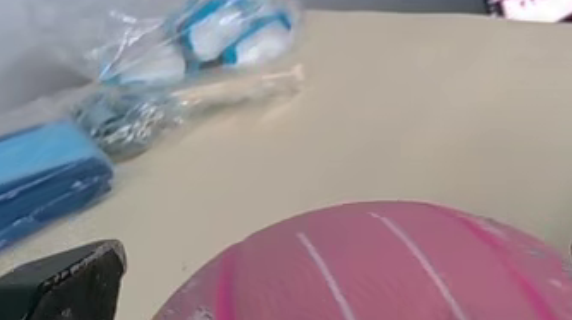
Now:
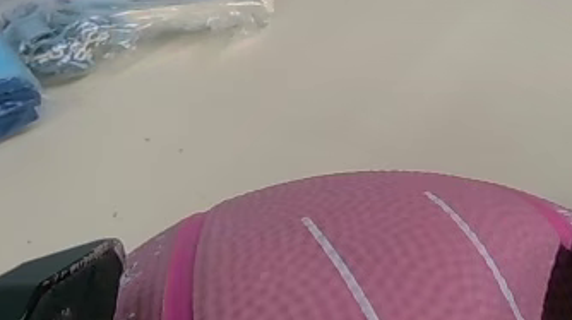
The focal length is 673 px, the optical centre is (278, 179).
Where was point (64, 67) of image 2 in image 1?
[129, 145]
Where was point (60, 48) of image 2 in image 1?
[125, 129]
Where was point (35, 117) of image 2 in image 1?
[108, 189]
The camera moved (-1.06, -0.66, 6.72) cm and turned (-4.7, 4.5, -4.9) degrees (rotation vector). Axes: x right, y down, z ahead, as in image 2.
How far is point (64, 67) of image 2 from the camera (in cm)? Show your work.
Match in image 1: (129, 145)
Lens distortion: small
Without the rotation = (129, 145) rotated by (4.7, -4.5, 4.9) degrees = (77, 73)
Parallax in x = 77 - 64 = 13 px
Pixels from centre = 77 - 278 = -201 px
Depth = (focal length * move right - pixels from centre * move ahead) / parallax = (673 * (-1.06) - (-201) * 6.72) / 13 = (-713.38 - (-1350.72)) / 13 = 637.34 / 13 = 49.0 cm
